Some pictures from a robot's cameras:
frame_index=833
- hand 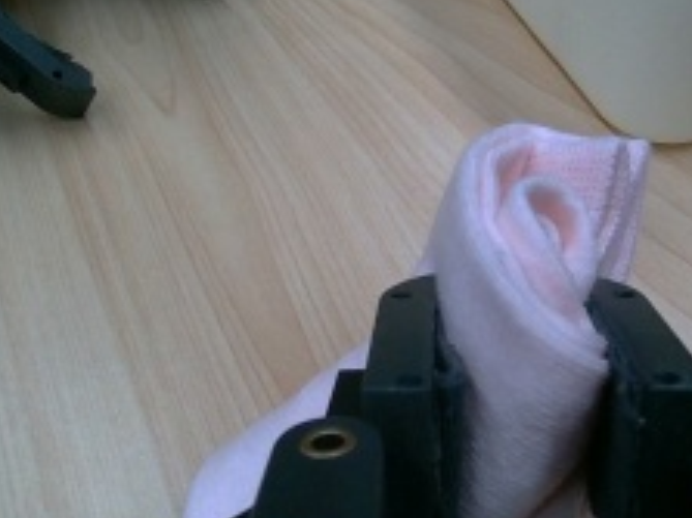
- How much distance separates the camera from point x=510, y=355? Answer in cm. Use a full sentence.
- Point x=510, y=355 sits 8.1cm from the camera.
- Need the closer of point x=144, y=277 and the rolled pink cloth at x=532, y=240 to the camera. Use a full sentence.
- Point x=144, y=277 and the rolled pink cloth at x=532, y=240 differ in depth, and the closer of them is the rolled pink cloth at x=532, y=240.
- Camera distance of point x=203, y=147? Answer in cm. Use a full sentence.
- In this image, the depth of point x=203, y=147 is roughly 24.5cm.
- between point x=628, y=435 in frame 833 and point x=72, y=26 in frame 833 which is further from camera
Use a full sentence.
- From the camera's viewpoint, the farther of point x=628, y=435 in frame 833 and point x=72, y=26 in frame 833 is point x=72, y=26 in frame 833.
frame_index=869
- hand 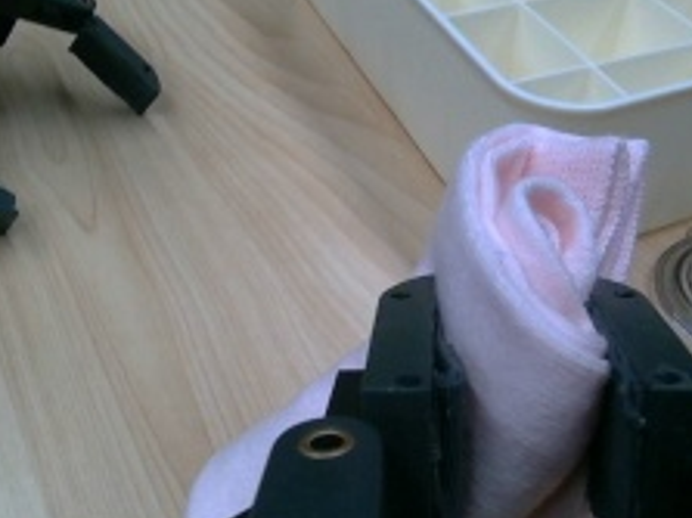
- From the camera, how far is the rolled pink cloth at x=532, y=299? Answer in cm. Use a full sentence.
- Looking through the camera, the rolled pink cloth at x=532, y=299 is about 8.1cm away.
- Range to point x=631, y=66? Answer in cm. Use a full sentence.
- From where the picture was taken, point x=631, y=66 is about 26.7cm away.
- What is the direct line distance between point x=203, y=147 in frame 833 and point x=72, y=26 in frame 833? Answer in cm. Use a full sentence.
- Point x=72, y=26 in frame 833 lies at a distance from point x=203, y=147 in frame 833 of about 10.2cm.
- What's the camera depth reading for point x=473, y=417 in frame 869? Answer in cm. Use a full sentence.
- The picture puts point x=473, y=417 in frame 869 at a depth of 8.4cm.
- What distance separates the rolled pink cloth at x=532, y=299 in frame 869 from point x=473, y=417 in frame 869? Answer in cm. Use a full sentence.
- The real-world distance between the rolled pink cloth at x=532, y=299 in frame 869 and point x=473, y=417 in frame 869 is approximately 1.7cm.
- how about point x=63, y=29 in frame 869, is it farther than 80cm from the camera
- no
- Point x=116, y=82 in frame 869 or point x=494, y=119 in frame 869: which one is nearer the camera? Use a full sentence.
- Between point x=116, y=82 in frame 869 and point x=494, y=119 in frame 869, the one closer to the camera is point x=494, y=119 in frame 869.
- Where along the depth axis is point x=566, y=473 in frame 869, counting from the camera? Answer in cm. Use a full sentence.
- The camera sees point x=566, y=473 in frame 869 at a depth of 8.2cm.
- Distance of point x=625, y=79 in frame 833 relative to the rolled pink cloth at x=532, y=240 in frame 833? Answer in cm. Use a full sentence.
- The rolled pink cloth at x=532, y=240 in frame 833 and point x=625, y=79 in frame 833 sit about 14.2cm from each other.
